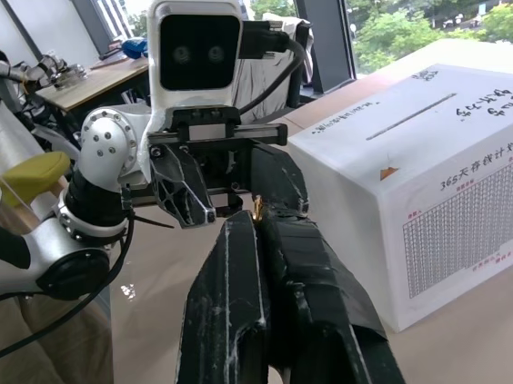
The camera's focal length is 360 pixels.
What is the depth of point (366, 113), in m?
0.323
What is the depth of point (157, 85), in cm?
19.9
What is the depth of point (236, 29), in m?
0.185
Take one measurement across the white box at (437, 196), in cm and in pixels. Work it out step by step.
Physical size ~ 18.5 cm
Opposite edges: (385, 91), (480, 282)
Apparent size = sqrt((480 - 385)**2 + (282 - 91)**2) = 213 px
